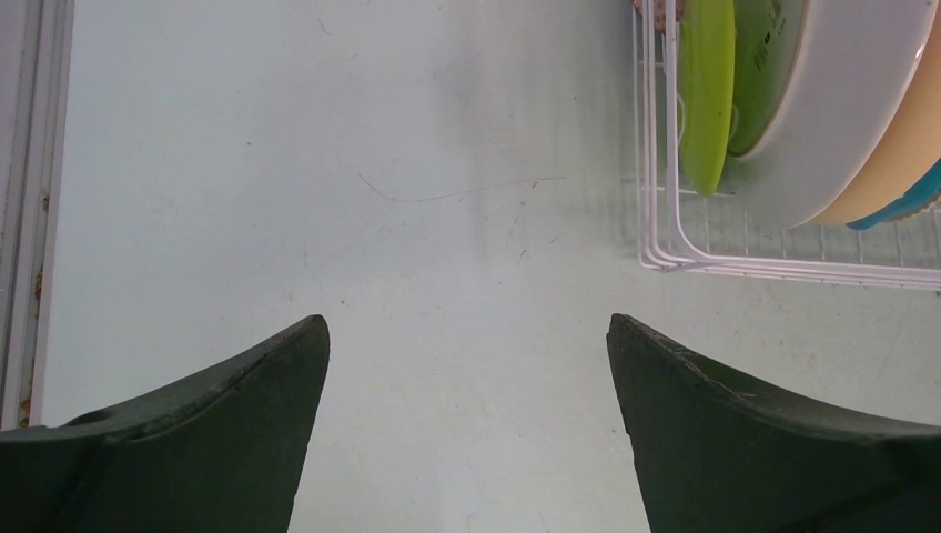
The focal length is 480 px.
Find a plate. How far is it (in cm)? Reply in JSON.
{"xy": [863, 36], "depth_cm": 20.9}
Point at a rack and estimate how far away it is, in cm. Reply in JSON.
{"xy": [890, 255], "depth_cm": 38.2}
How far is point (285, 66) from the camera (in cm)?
39.5
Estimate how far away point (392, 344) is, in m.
0.35
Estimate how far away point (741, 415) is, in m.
0.07
